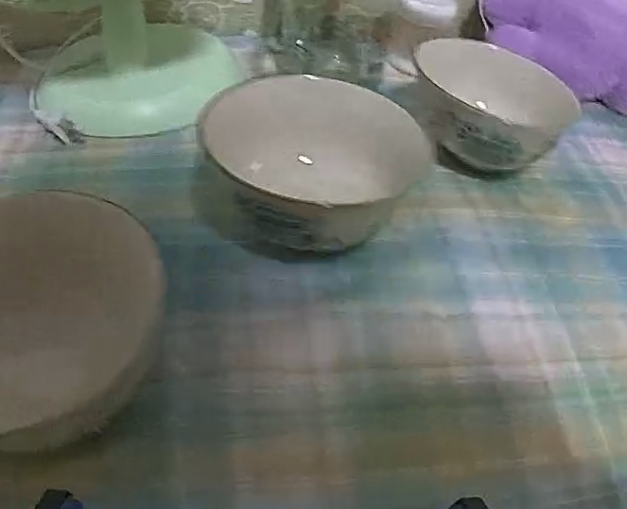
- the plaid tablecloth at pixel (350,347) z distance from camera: 12 inches
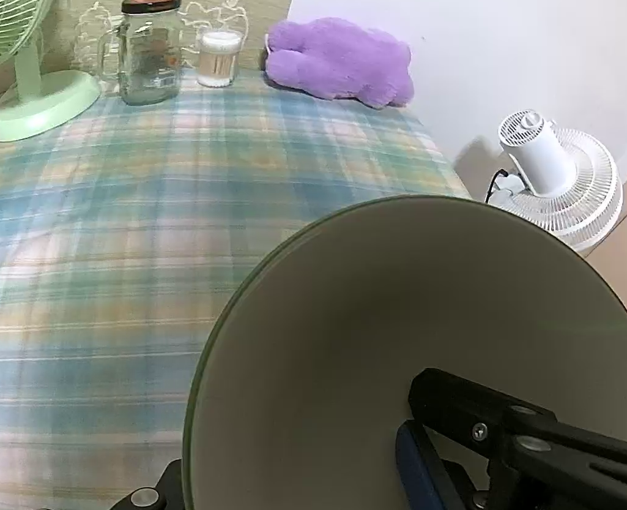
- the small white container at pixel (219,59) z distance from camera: 18 inches
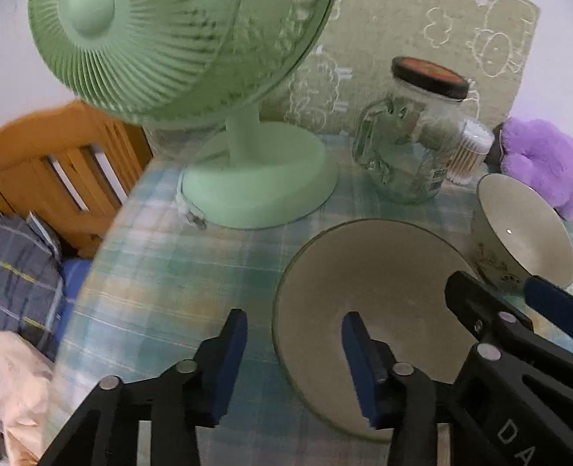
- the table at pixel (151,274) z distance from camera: 8 inches
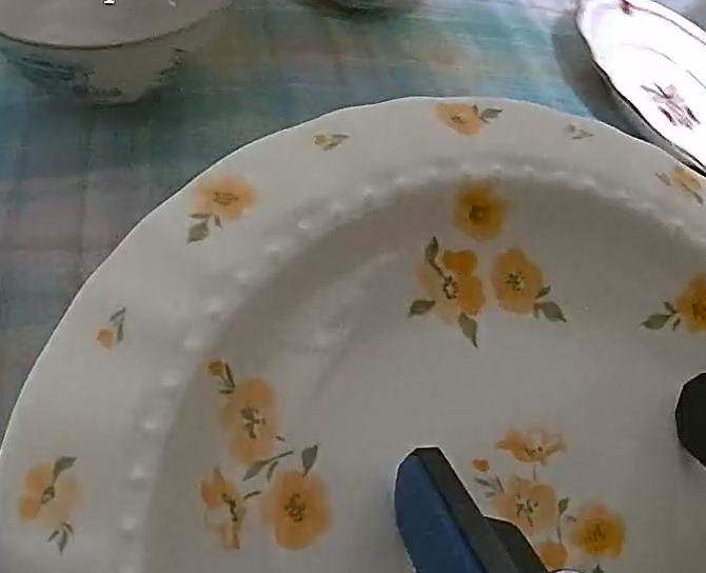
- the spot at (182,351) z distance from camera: 4 inches
